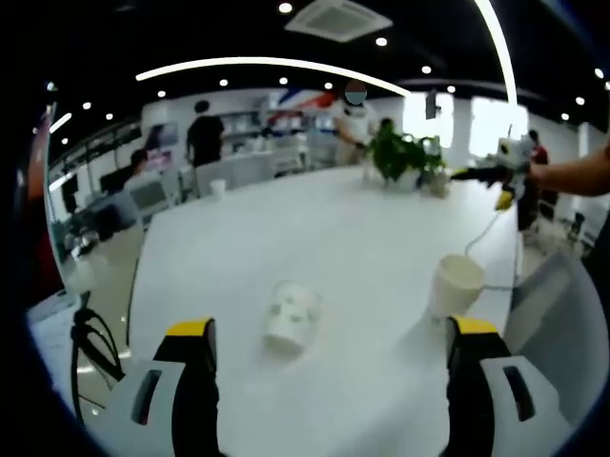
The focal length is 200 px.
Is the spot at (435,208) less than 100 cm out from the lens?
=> yes
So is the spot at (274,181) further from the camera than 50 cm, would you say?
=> yes
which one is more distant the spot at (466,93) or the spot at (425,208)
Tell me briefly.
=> Looks like the spot at (466,93).
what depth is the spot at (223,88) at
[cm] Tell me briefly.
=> Depth: 347.6 cm.
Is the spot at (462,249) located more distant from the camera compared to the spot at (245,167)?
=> no
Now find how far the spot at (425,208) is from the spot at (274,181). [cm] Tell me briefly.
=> Somewhere around 82.7 cm.
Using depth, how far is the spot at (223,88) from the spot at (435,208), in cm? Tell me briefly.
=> Straight line: 527.1 cm.
